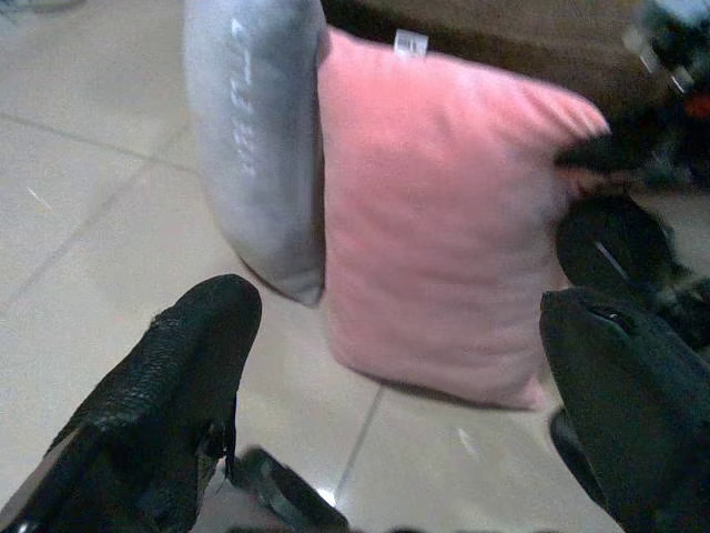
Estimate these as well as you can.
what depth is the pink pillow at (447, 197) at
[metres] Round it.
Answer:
About 0.36 metres.
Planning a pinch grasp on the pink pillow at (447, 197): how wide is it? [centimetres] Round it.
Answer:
About 22 centimetres.
